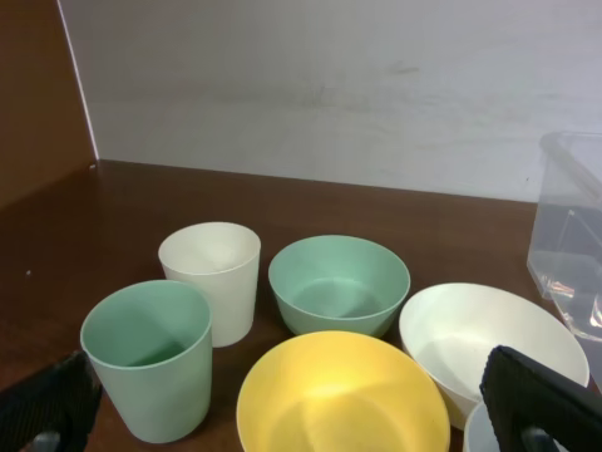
### Which lies at the greater depth: the spot at pixel [376, 335] or the spot at pixel [221, 70]?
the spot at pixel [221, 70]

### How far is the spot at pixel [488, 171] from the spot at pixel [67, 168]?
26.1 inches

### Quick one: depth of the spot at pixel [511, 234]?
19.7 inches

